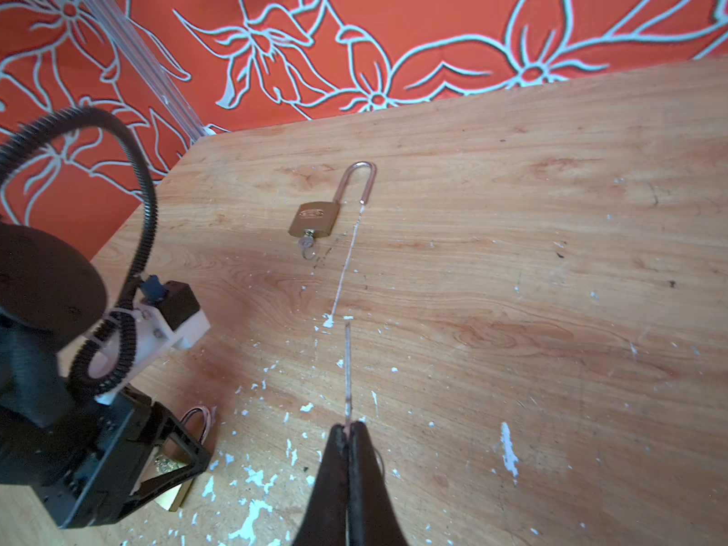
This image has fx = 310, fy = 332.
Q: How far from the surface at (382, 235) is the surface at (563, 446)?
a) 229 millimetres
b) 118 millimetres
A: a
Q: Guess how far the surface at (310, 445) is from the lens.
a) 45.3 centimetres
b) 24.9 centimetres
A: b
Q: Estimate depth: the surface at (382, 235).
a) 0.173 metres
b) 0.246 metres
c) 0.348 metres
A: c
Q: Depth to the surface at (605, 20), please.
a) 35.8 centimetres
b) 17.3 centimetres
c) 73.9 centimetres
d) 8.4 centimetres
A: a
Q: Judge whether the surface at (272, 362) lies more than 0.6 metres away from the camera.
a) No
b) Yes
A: a
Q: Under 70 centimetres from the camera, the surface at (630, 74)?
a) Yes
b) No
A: a
